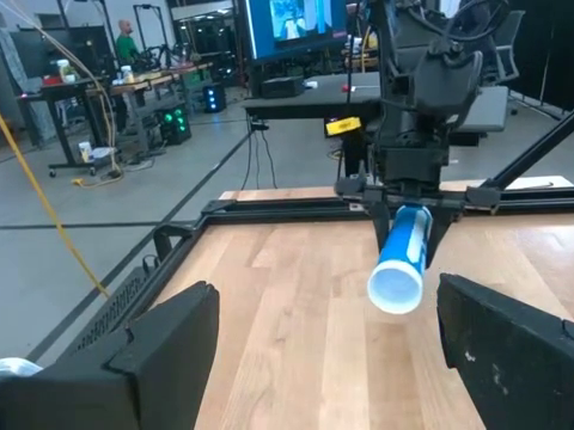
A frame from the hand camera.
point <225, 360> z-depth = 44.7 centimeters.
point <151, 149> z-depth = 498.3 centimeters.
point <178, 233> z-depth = 71.4 centimeters.
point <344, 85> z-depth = 137.5 centimeters.
